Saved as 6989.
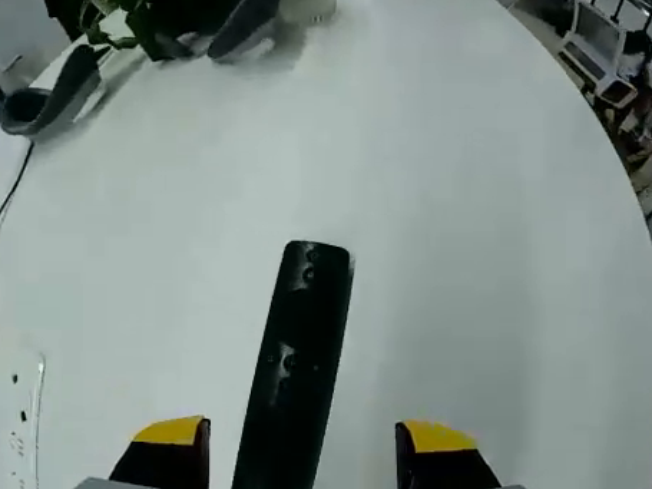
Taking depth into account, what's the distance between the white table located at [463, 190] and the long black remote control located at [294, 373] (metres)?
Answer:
0.169 m
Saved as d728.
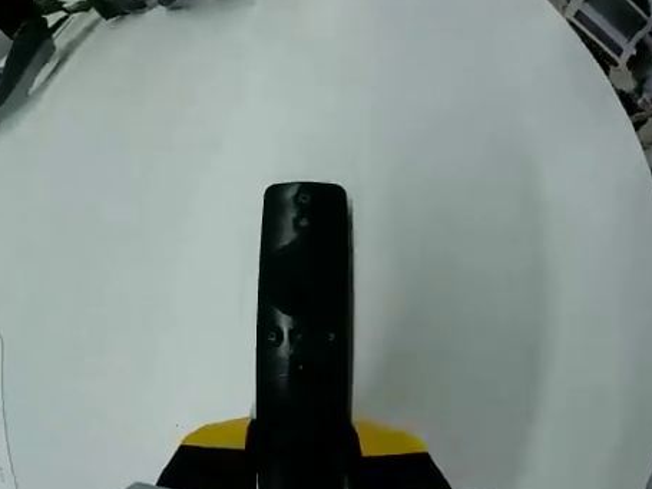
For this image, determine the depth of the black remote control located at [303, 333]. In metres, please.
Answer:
0.107 m
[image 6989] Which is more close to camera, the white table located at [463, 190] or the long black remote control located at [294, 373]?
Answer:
The long black remote control
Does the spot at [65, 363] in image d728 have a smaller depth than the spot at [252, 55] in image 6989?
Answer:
Yes
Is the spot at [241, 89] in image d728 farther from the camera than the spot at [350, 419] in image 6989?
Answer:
Yes
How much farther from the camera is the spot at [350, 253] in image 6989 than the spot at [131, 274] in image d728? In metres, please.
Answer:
0.044 m
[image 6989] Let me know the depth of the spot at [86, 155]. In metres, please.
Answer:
0.233 m
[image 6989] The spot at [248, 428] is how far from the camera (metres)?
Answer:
0.129 m
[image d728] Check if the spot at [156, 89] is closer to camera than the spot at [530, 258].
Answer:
No
